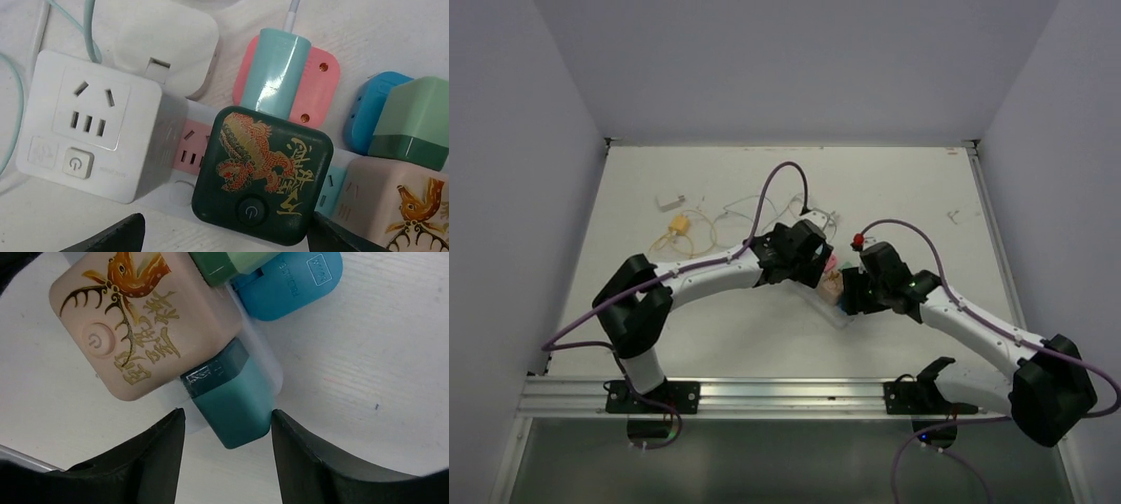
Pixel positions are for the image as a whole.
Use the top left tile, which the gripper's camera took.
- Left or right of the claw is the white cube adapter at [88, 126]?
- It's left for the white cube adapter at [88, 126].
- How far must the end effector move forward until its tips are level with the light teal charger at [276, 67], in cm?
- Around 5.2 cm forward.
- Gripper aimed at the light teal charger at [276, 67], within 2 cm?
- Nope.
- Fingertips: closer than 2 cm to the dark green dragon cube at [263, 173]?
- Nope.
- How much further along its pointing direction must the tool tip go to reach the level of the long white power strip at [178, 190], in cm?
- Around 5.6 cm to go.
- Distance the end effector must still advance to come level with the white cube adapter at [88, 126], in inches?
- About 0.8 in, forward only.
